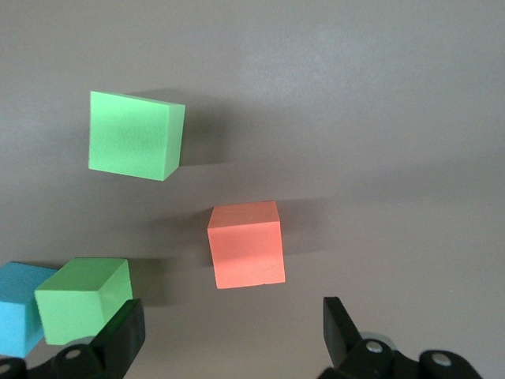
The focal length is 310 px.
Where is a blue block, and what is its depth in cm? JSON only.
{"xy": [20, 317], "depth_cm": 28.3}
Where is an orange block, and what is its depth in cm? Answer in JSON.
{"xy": [246, 245], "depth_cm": 26.4}
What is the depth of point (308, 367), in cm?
37.0
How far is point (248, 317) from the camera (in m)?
0.350
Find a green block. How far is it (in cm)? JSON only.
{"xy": [136, 136], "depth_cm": 23.5}
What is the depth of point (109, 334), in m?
0.115
